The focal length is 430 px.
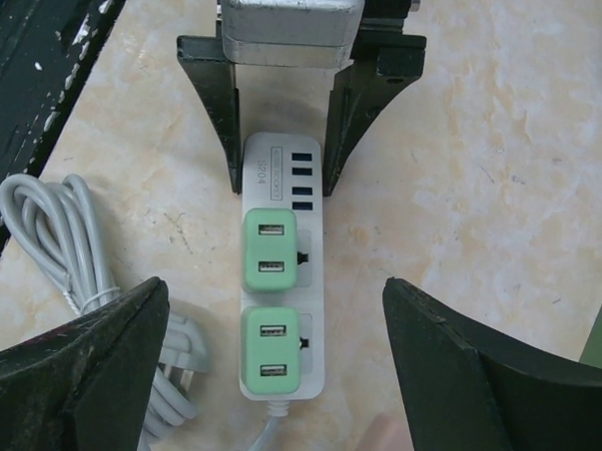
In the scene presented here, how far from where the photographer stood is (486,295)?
0.303 m

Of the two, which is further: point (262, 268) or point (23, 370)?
point (262, 268)

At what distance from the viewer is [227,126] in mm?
231

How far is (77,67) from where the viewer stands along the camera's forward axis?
0.937 feet

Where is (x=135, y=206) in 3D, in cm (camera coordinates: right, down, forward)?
(-10.7, -1.3, 27.6)

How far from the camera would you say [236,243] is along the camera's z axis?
0.282m

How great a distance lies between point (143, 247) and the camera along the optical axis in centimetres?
27.2

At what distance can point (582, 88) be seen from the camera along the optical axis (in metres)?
0.346

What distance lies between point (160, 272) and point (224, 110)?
0.114 m

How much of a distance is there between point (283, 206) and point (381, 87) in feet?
0.303

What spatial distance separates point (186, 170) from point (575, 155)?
0.956 ft

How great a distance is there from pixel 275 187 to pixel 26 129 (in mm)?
167

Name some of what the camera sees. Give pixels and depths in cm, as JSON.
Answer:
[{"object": "strip", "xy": [281, 168], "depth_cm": 26.5}]

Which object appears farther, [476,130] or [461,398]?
[476,130]

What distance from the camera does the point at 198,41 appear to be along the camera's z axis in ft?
0.575

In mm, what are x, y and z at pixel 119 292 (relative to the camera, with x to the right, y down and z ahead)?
(-105, 39, 244)

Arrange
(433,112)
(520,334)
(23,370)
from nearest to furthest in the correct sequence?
(23,370) < (520,334) < (433,112)

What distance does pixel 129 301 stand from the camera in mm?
118
